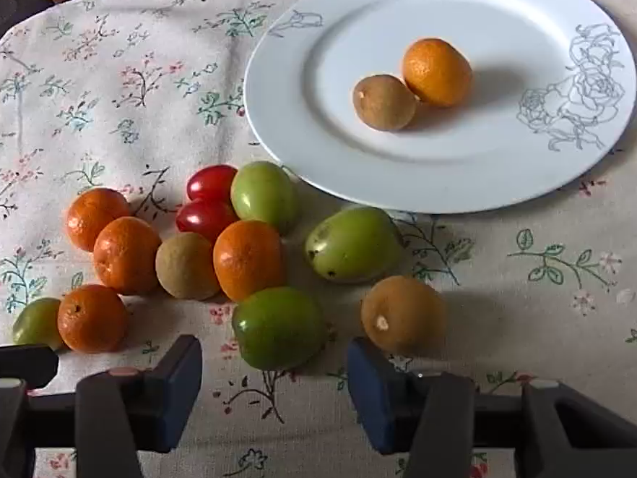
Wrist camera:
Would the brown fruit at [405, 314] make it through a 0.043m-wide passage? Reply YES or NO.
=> YES
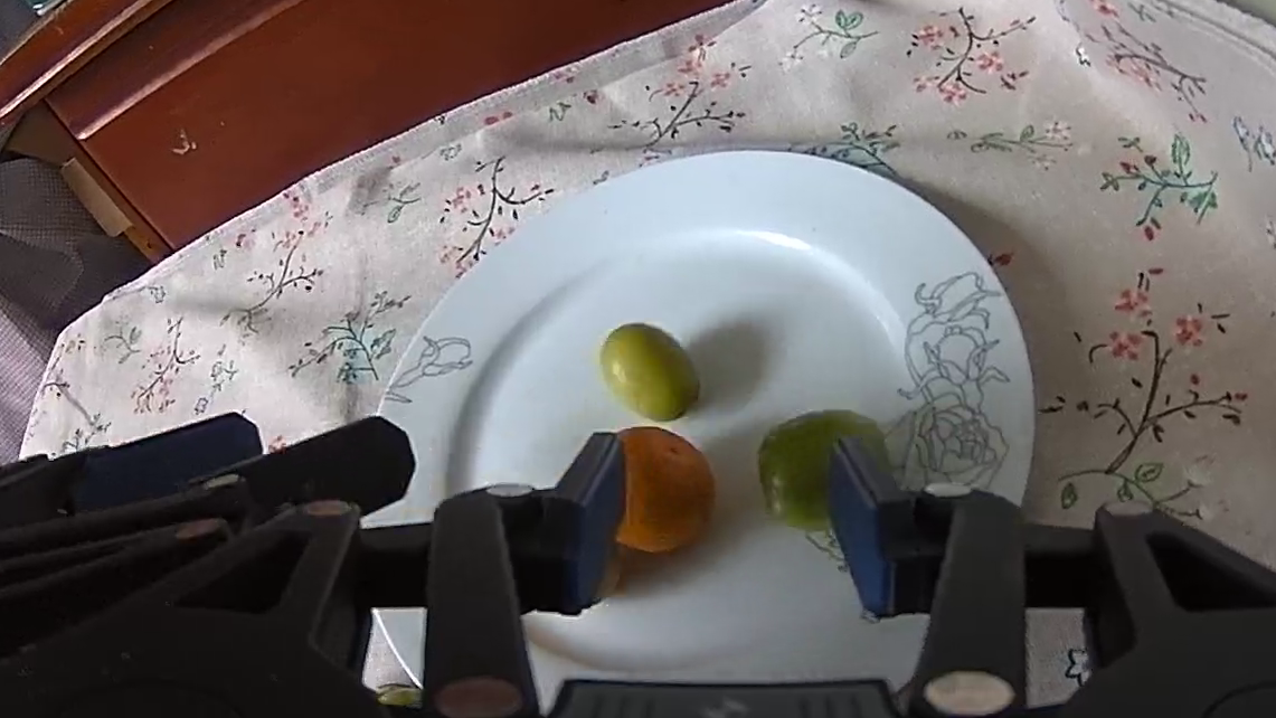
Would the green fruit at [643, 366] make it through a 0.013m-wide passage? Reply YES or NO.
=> NO
